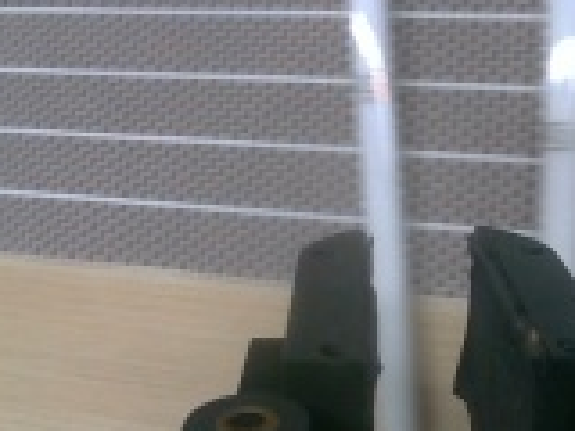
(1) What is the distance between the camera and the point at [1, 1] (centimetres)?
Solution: 17.2 cm.
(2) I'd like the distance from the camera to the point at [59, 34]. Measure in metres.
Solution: 0.167 m.
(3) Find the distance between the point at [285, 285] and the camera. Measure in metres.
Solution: 0.147 m.
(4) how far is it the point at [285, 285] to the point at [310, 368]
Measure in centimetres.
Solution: 7.5 cm.
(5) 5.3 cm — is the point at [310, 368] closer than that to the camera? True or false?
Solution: False.
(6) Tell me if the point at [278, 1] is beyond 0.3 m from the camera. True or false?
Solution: False.
